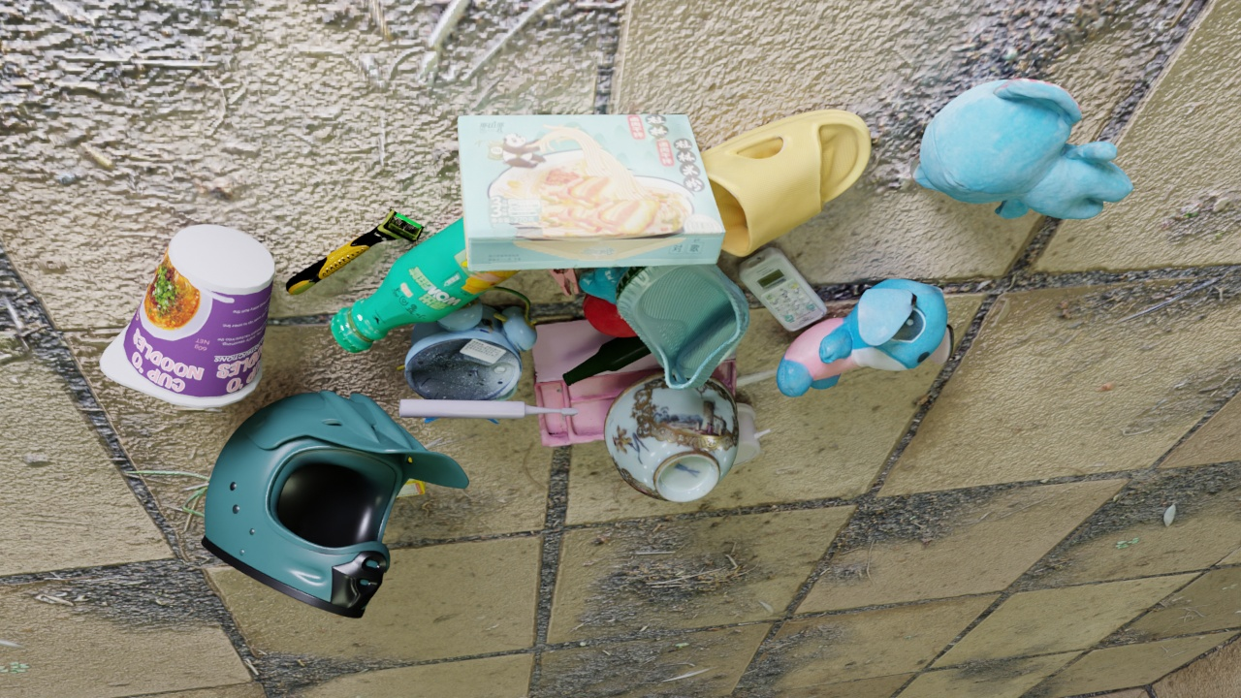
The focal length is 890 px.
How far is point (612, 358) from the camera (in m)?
0.925
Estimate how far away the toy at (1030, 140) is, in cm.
77.5
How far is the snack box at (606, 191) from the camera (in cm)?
70.3
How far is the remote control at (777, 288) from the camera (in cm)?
93.7
